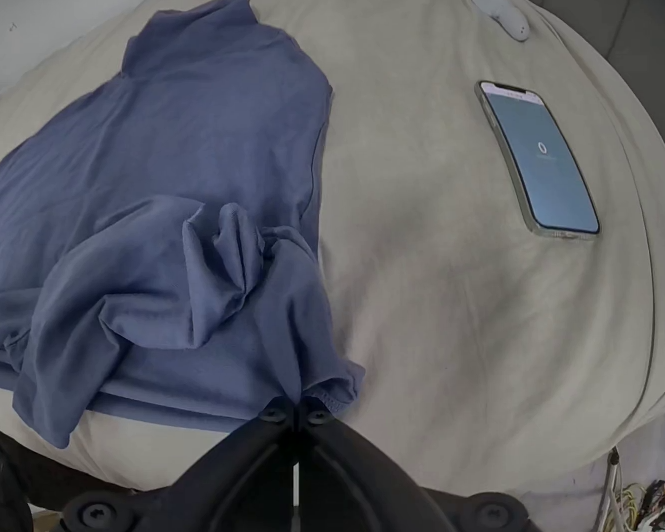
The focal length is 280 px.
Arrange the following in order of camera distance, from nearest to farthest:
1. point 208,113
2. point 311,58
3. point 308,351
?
point 308,351 → point 208,113 → point 311,58

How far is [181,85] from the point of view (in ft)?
0.69

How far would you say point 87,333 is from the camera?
0.14 m

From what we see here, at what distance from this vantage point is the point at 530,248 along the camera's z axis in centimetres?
14.7

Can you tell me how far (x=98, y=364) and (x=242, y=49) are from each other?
298 millimetres

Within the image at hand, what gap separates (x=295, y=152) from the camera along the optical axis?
17.2 centimetres

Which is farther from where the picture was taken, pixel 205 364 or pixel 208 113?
pixel 208 113

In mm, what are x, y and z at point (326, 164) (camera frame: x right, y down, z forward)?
(-3, -63, 170)

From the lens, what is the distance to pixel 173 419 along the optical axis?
0.13 meters

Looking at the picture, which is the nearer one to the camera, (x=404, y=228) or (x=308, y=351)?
(x=308, y=351)

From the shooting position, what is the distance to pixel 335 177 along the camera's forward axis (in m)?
0.17

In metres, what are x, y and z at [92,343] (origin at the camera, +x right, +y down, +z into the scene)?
(-0.154, 0.049, 0.134)

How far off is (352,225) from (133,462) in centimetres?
19.7

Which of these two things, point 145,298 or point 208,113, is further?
point 208,113

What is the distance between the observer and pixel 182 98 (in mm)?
201

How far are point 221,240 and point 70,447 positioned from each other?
7.73 inches

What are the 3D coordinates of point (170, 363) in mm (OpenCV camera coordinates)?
(-92, 56, 138)

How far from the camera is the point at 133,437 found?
0.12 metres

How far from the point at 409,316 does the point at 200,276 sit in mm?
107

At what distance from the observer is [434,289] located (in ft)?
0.46

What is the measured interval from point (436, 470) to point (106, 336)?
0.20 metres

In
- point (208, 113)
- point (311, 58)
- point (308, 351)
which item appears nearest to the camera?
point (308, 351)

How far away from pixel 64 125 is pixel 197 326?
341 mm
